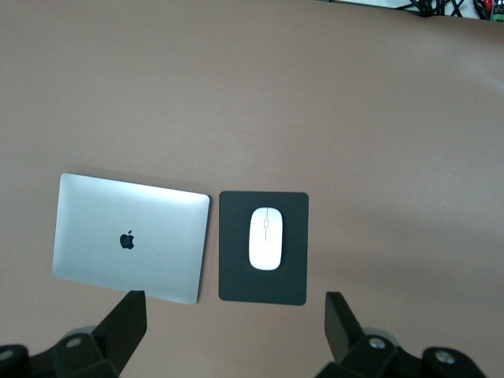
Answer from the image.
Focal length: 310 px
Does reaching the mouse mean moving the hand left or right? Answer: right
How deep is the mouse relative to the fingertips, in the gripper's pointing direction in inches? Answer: 15.0
